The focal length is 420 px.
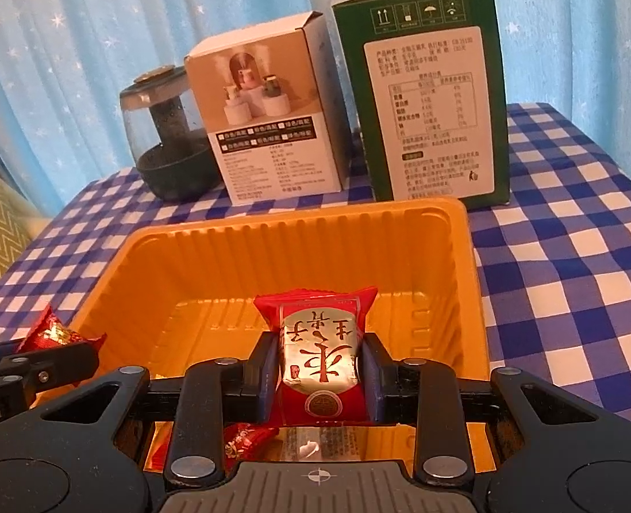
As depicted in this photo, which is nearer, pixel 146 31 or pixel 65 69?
pixel 146 31

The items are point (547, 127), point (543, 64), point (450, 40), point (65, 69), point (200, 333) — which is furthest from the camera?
point (65, 69)

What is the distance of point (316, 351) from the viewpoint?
0.13 metres

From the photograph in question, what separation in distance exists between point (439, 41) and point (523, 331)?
222 mm

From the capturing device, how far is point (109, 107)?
2.942 ft

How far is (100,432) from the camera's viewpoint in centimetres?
6.2

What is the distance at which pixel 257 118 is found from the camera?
433 mm

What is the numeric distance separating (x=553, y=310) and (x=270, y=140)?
0.32m

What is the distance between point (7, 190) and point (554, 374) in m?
1.52

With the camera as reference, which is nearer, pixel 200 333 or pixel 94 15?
pixel 200 333

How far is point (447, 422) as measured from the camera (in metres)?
0.07

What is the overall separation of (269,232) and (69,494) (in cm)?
27.7

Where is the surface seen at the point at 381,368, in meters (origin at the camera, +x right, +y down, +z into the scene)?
(0.016, 0.028, 0.104)

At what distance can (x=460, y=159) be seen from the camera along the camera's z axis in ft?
1.15

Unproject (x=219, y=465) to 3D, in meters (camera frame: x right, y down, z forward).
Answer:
(-0.015, 0.032, 0.060)

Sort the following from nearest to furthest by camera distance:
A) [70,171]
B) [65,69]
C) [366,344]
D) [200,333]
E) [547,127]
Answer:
[366,344] < [200,333] < [547,127] < [65,69] < [70,171]

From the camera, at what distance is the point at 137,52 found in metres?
0.77

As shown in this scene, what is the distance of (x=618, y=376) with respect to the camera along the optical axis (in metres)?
0.21

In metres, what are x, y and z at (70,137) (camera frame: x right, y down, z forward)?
(-0.687, -0.326, 1.034)

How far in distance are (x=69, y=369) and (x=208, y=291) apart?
192 millimetres

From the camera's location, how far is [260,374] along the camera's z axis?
101 millimetres

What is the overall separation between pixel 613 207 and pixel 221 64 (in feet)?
1.34

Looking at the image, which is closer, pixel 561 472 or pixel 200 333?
pixel 561 472
